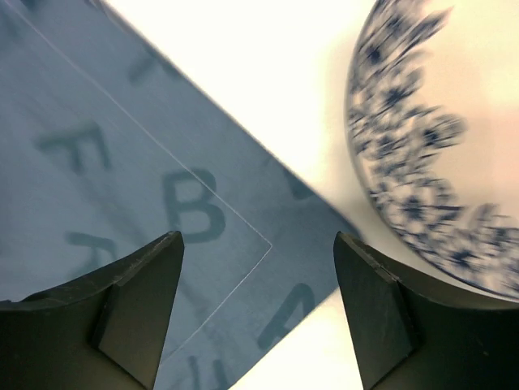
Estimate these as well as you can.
The axial distance from the jaws to the blue-flowered plate at x=413, y=162 is 60 millimeters.
The arm's lateral step to align the jaws with the blue-flowered plate at x=413, y=162 is 96 millimeters right.
